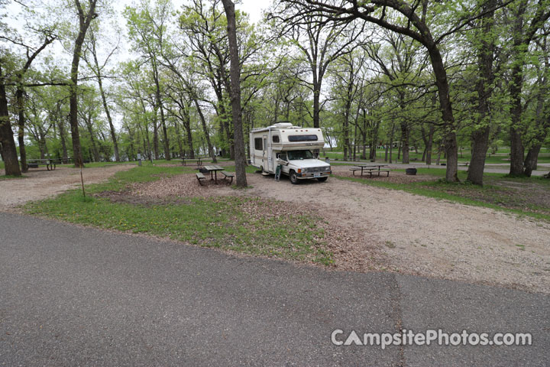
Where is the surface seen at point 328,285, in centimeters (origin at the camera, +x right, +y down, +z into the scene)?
(85, 161, 350)

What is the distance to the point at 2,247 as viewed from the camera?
181 inches

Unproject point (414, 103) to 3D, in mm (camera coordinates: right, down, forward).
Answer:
(8785, -5030, 13945)

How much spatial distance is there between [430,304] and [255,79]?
2041cm

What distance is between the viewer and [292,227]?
240 inches

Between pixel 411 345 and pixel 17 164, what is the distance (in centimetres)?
2128

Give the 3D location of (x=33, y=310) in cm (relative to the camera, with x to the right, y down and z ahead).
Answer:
(-311, 164, 285)

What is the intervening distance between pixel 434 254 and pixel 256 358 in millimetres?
4169

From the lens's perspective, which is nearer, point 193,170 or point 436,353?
point 436,353

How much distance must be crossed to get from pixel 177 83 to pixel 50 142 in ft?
129

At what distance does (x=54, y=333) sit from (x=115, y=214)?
5.02 m

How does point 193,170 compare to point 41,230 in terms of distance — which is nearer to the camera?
point 41,230

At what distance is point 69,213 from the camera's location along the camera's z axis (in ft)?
22.4

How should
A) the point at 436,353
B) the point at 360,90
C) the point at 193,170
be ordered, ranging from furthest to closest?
the point at 360,90 > the point at 193,170 > the point at 436,353

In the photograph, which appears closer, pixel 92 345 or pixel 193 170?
pixel 92 345

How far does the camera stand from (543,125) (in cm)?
1293

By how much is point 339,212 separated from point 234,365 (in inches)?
236

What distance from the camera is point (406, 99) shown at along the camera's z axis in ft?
42.0

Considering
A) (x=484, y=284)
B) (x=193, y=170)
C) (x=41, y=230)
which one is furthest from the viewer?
(x=193, y=170)

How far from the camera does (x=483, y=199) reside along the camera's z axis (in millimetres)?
9430

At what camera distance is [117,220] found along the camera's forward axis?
249 inches

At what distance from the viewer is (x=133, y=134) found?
50.5m

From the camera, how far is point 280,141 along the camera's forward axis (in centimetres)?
1260
